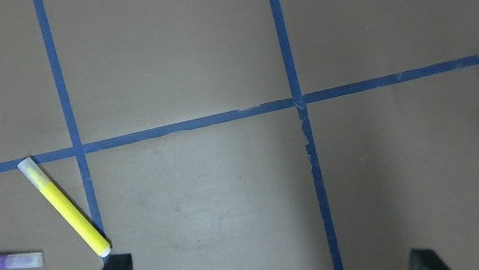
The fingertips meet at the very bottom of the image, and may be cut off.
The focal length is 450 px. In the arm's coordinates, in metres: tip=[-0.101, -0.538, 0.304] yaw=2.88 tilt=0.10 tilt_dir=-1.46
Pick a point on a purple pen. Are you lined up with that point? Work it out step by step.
Purple pen: pixel (5, 260)
Going straight down, the gripper lands at: (258, 147)
Error right in the image ≈ -0.273 m
Error up in the image ≈ -0.117 m
Image right, in the arm's axes = (cos(yaw), sin(yaw)) = (cos(2.88), sin(2.88)) = (-0.966, 0.259)
Image up, in the arm's axes = (-sin(yaw), cos(yaw)) = (-0.259, -0.966)
Move = error right · image right + error up · image up = -0.273 · (-0.966, 0.259) + (-0.117) · (-0.259, -0.966) = (0.294, 0.042) m
New position = tip + move = (-0.101, -0.538) + (0.294, 0.042) = (0.193, -0.496) m
Distance to move = √(0.294² + 0.042²) = 0.297 m
Lined up (within 0.02 m)? 0.297 ≥ 0.02, so no
